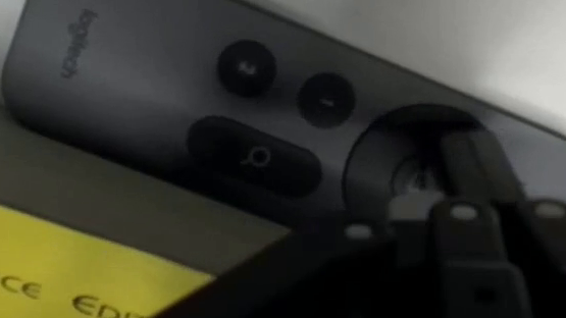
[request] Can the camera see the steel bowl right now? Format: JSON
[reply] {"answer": false}
